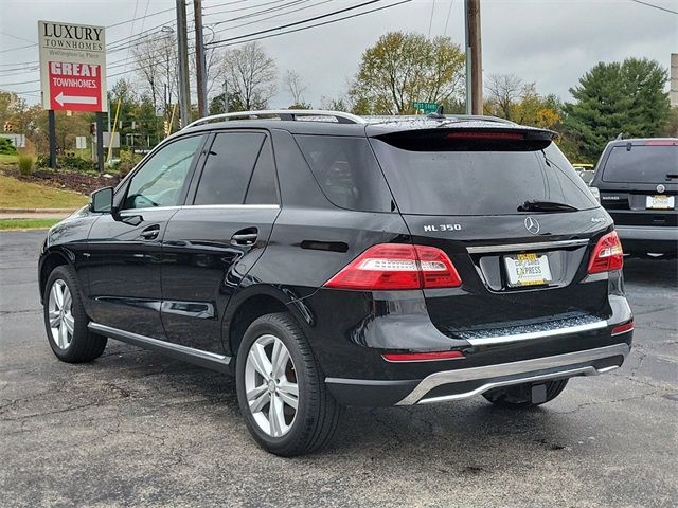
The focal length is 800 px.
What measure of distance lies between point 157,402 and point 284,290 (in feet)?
5.32

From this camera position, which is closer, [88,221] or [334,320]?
[334,320]

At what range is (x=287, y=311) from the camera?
13.3 feet

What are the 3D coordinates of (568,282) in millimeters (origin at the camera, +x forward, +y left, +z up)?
(4047, -1162, -142)

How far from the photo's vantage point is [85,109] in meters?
35.8

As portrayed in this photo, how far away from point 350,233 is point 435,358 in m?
0.71

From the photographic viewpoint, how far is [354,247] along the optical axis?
3730 millimetres

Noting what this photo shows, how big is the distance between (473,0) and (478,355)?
16759mm

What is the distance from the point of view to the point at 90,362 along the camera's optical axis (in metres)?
6.18

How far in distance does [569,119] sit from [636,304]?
62.3 metres

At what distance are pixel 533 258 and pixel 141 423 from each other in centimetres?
242

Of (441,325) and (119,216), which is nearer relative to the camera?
(441,325)

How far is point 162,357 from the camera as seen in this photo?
6.35m

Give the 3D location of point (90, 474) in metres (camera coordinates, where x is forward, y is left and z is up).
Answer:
(3.86, 1.20, -1.07)

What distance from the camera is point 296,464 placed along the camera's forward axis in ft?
13.2

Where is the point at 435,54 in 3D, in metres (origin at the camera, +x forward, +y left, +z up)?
(62.28, -7.56, 15.57)

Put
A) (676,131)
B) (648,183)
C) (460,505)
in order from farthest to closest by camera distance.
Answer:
(676,131), (648,183), (460,505)

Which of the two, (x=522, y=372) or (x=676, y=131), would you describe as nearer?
(x=522, y=372)

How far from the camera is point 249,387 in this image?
429 centimetres

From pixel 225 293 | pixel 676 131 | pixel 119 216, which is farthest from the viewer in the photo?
pixel 676 131

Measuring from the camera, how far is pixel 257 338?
4180mm

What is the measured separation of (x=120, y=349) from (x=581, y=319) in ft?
13.1

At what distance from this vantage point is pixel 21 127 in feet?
228
